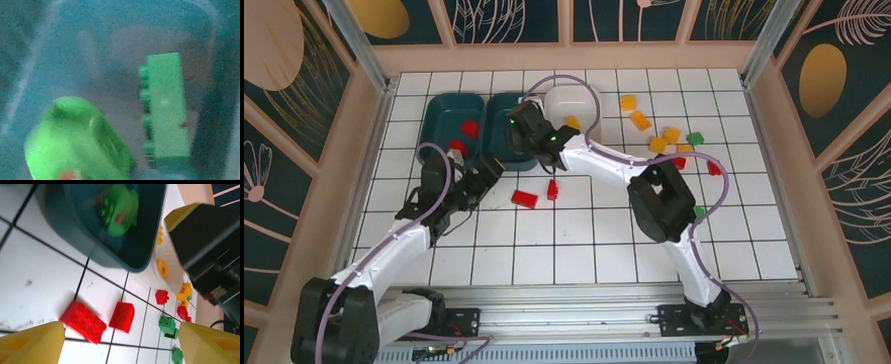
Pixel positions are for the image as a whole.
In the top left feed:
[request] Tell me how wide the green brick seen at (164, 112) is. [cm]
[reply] 2.2
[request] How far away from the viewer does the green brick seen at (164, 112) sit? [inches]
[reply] 7.2
